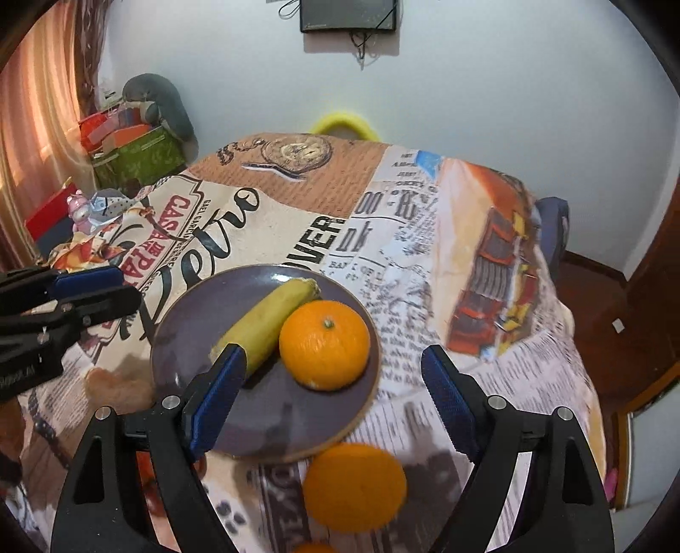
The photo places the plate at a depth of seventeen centimetres.
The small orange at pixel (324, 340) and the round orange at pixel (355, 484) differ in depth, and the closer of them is the round orange.
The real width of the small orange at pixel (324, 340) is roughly six centimetres.
